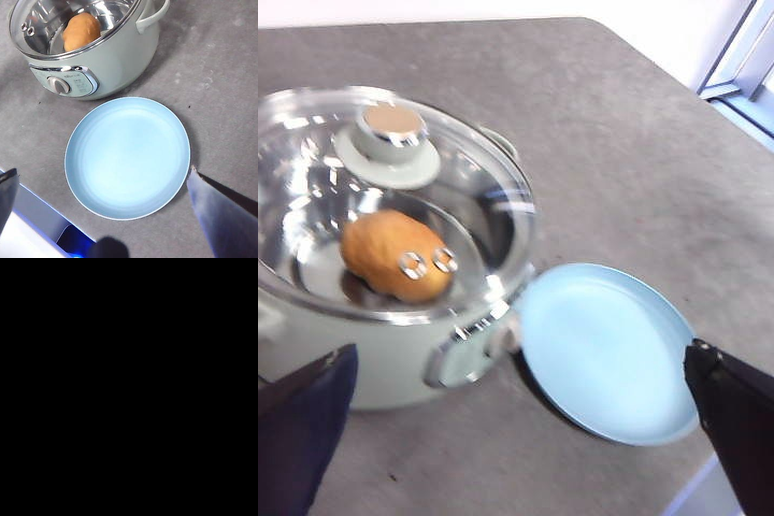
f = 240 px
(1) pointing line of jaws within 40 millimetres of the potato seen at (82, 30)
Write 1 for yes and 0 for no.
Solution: 0
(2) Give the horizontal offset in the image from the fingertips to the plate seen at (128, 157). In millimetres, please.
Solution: 40 millimetres right.
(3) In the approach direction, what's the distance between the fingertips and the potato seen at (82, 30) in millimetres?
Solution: 322 millimetres.
